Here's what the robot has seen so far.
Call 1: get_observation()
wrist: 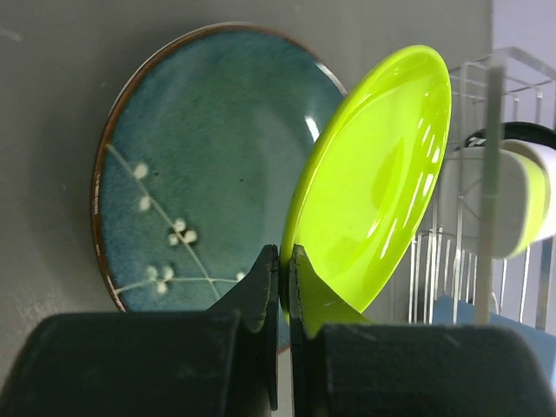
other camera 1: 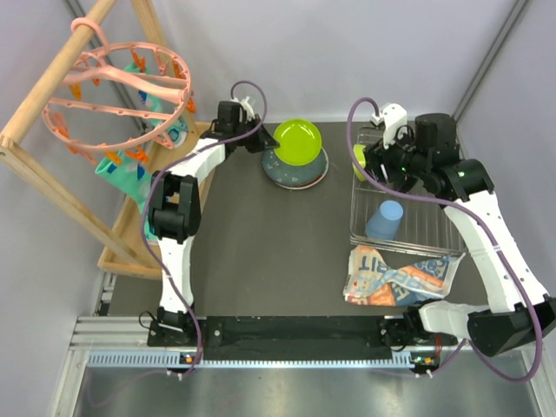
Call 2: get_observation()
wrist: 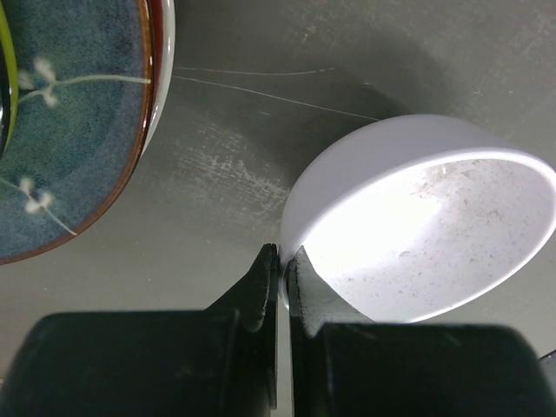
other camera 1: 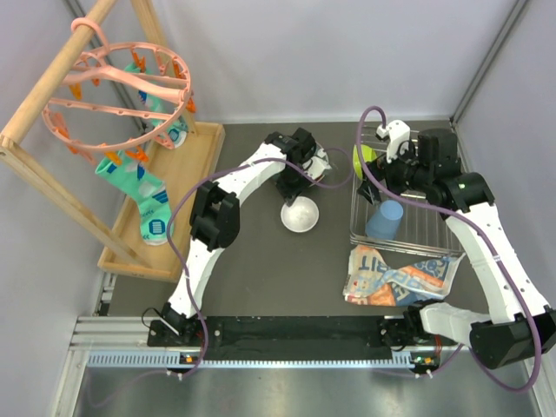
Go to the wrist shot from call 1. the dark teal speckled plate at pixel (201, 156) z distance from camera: 20.0 centimeters
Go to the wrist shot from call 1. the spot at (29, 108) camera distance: 15.8 centimeters
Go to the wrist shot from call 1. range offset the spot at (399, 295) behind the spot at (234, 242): 20.6 centimeters
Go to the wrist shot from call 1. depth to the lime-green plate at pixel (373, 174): 19.7 centimeters
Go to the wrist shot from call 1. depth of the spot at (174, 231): 19.1 centimeters
